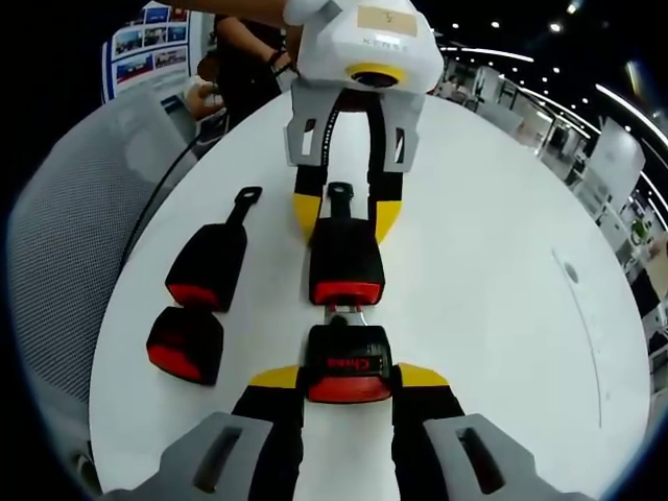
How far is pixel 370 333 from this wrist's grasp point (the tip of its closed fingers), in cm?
2.3

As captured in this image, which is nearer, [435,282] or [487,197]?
[435,282]

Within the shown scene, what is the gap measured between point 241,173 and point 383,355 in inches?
11.23

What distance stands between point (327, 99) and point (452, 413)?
0.176 meters

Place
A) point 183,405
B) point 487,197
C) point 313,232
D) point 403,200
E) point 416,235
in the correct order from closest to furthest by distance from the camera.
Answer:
point 183,405
point 313,232
point 416,235
point 403,200
point 487,197

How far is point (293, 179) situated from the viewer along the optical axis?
0.867 feet

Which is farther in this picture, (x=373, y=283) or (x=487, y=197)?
(x=487, y=197)

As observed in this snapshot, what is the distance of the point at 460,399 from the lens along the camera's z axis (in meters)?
0.120

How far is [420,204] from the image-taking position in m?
0.251

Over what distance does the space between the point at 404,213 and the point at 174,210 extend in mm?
283

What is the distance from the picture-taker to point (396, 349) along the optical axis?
0.144 m

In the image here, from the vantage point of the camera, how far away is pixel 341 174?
0.911 feet

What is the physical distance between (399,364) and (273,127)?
0.479 metres

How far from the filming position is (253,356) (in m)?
0.133

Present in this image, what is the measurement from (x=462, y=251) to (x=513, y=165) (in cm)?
48.3

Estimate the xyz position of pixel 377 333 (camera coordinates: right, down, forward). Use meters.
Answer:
(0.021, 0.043, 0.125)

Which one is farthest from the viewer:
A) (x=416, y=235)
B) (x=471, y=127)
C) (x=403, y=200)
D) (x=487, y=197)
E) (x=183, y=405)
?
(x=471, y=127)

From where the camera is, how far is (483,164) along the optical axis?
0.380m

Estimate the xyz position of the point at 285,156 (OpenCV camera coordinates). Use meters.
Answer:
(-0.086, -0.162, 0.311)

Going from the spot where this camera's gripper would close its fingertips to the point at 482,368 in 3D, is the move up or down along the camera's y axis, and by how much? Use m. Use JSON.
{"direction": "down", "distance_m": 0.024}

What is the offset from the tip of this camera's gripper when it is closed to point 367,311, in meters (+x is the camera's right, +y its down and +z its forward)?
(0.016, -0.024, 0.036)

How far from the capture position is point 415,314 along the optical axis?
6.39 inches

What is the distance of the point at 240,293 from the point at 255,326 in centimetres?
3.1

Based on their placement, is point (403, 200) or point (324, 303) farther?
point (403, 200)

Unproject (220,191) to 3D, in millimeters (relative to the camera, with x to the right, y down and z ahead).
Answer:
(-153, -88, 245)

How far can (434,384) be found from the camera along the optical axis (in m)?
0.078

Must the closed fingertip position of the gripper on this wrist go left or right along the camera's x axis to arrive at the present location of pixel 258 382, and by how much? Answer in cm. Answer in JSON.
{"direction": "left", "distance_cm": 4.0}
